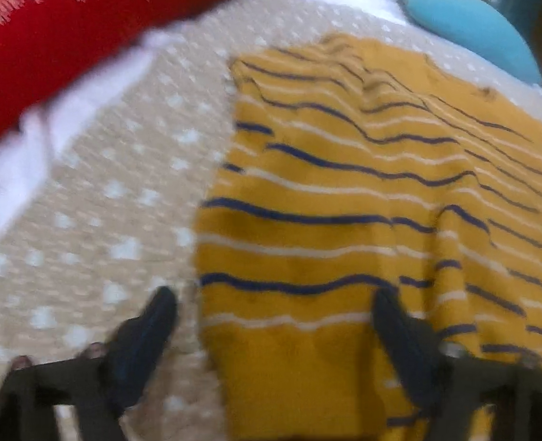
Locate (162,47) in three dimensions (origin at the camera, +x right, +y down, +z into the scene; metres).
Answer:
(-0.120, -0.186, 0.264)

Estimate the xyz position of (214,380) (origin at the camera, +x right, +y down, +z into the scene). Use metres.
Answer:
(-0.025, 0.071, 0.115)

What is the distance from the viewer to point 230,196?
15.2 centimetres

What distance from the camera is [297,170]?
16.2 centimetres

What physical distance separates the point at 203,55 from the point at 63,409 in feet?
0.996

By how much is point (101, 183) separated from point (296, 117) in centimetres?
13.5

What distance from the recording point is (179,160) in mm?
184

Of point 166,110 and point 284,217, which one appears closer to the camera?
point 284,217

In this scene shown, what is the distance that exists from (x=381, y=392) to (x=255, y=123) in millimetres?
178

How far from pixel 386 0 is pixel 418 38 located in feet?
1.370

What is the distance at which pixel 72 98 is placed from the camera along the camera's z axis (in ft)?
0.713

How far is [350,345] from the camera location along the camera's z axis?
0.397 ft

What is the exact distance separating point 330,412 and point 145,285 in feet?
0.346

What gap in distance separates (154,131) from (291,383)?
185 mm

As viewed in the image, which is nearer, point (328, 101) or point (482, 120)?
point (328, 101)

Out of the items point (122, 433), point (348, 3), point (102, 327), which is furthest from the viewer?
point (348, 3)

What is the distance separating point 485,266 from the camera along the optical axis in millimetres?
148

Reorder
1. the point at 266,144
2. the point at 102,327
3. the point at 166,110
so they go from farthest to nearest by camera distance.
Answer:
1. the point at 166,110
2. the point at 266,144
3. the point at 102,327

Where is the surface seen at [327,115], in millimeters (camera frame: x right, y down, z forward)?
(37, -69, 182)

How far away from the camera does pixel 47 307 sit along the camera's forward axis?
11.5 centimetres

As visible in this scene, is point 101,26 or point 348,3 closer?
point 101,26

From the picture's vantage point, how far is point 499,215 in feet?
0.602

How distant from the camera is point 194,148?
191mm
